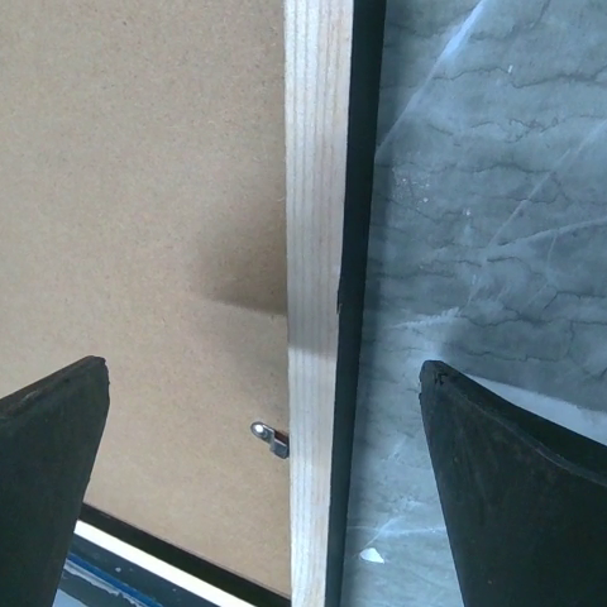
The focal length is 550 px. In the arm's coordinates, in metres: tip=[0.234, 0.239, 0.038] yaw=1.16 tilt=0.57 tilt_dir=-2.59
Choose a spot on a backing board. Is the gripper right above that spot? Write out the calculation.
Backing board: pixel (10, 157)
Where the gripper would land: (291, 336)
Gap right in the image ≈ -0.114 m
Gap up in the image ≈ 0.036 m
Image right, in the arm's axes = (cos(yaw), sin(yaw)) = (cos(1.16), sin(1.16)) = (0.399, 0.917)
Image up, in the arm's axes = (-sin(yaw), cos(yaw)) = (-0.917, 0.399)
Move = gap right × image right + gap up × image up = -0.114 × (0.399, 0.917) + 0.036 × (-0.917, 0.399) = (-0.078, -0.090) m
Goal = tip + move = (0.234, 0.239) + (-0.078, -0.090) = (0.156, 0.149) m
Distance to move = √((-0.078)² + (-0.090)²) = 0.119 m
Lined up (within 0.02 m)? 0.119 ≥ 0.02, so no
